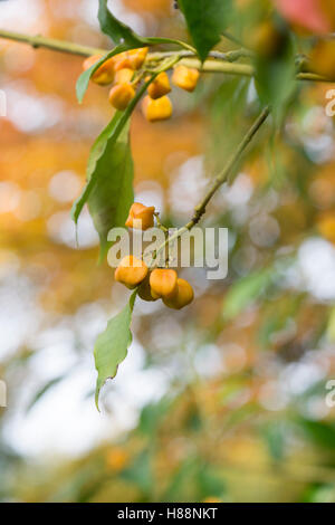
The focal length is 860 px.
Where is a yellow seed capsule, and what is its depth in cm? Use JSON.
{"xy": [131, 271], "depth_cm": 29.5}
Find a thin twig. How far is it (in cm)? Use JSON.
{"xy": [218, 181], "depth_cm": 29.6}
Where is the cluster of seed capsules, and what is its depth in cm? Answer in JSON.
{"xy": [132, 77], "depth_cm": 32.1}
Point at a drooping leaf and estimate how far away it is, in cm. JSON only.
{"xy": [109, 175], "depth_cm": 32.8}
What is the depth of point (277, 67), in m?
0.23
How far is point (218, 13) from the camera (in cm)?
26.0
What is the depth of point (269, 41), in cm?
23.0
